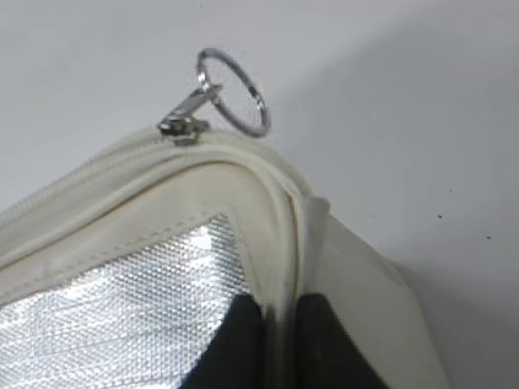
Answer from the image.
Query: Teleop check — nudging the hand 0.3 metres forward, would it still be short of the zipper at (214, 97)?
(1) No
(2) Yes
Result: 1
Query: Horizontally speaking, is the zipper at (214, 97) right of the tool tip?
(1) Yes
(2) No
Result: 2
